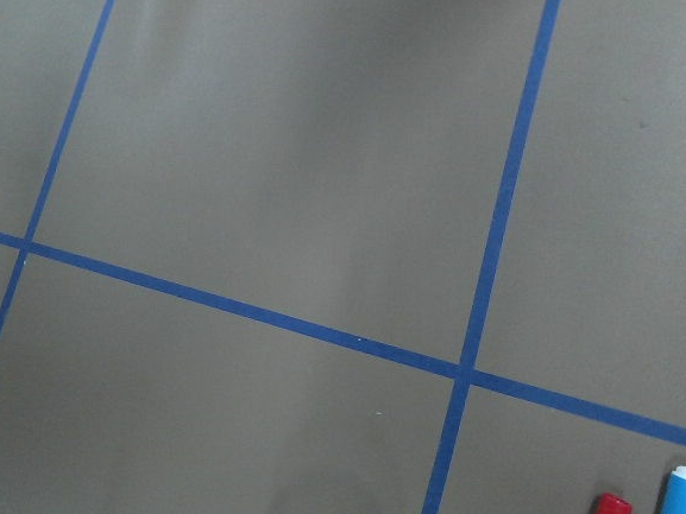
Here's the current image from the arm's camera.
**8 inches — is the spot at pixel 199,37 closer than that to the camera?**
No

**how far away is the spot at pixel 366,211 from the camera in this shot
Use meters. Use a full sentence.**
Looking through the camera, the spot at pixel 366,211 is about 0.407 meters away.

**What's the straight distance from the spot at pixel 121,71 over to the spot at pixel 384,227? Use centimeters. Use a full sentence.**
The distance of the spot at pixel 121,71 from the spot at pixel 384,227 is about 29.4 centimeters.

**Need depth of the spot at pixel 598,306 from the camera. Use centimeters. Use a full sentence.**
Seen from the camera, the spot at pixel 598,306 lies at a depth of 35.2 centimeters.

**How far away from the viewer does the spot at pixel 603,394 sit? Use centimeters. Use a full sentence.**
Seen from the camera, the spot at pixel 603,394 lies at a depth of 34.2 centimeters.

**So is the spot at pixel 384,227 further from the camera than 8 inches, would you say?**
Yes

